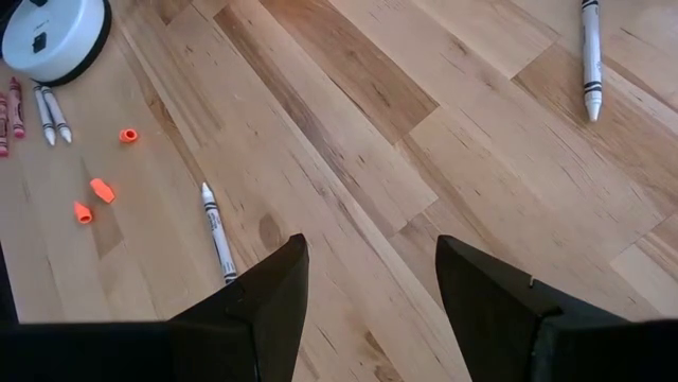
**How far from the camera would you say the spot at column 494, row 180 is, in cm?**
21.8 centimetres

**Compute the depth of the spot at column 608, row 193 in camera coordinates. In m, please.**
0.197 metres

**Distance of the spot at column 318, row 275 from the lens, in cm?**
23.8 centimetres

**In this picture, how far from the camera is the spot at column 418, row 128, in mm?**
243 millimetres

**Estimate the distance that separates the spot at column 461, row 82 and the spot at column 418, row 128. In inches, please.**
1.7 inches

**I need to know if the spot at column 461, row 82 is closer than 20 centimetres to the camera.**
no

